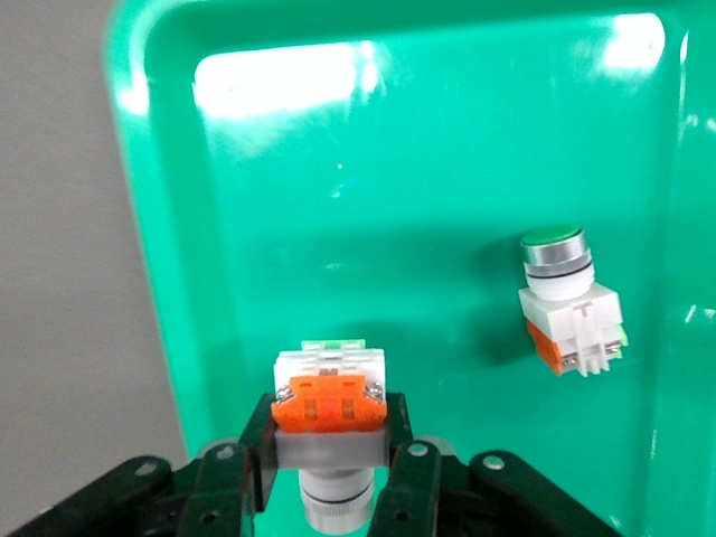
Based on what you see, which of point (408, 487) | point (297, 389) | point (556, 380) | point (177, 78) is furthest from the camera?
point (556, 380)

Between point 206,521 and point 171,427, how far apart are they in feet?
0.56

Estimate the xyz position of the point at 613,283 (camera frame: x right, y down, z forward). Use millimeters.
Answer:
(126, 5, 215)

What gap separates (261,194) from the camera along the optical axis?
203 millimetres

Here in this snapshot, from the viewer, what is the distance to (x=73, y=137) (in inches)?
7.80

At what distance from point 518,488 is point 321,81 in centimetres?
17.2

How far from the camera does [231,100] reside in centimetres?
19.3

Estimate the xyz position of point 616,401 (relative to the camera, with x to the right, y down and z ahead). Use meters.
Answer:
(0.137, 0.068, 0.230)

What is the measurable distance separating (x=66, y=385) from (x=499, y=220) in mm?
239

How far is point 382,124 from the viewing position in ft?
0.65

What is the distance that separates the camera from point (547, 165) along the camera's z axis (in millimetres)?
201

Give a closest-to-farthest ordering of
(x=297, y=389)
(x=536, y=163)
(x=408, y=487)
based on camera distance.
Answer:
(x=408, y=487) < (x=297, y=389) < (x=536, y=163)

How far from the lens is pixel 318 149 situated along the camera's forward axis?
19.9cm

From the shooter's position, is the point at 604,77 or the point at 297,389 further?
the point at 604,77

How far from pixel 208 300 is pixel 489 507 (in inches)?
5.74

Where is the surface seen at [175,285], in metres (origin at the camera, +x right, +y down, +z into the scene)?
(-0.080, 0.005, 0.185)

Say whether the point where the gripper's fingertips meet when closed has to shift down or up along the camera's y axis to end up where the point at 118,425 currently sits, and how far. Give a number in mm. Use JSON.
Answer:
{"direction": "down", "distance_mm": 21}

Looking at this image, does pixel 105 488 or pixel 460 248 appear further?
pixel 460 248

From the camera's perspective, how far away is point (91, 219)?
0.21 metres

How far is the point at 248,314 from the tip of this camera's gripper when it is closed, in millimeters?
81

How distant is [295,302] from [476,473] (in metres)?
0.13

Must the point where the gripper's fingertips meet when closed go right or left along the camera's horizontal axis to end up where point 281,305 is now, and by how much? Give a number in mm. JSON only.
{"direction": "left", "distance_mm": 29}

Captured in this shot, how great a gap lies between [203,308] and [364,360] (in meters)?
0.09

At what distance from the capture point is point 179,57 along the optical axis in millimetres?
175

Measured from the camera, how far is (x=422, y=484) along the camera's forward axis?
98 millimetres

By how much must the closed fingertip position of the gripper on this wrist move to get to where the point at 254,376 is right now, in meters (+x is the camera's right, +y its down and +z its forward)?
(-0.045, -0.009, 0.059)

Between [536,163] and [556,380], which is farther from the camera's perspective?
[556,380]
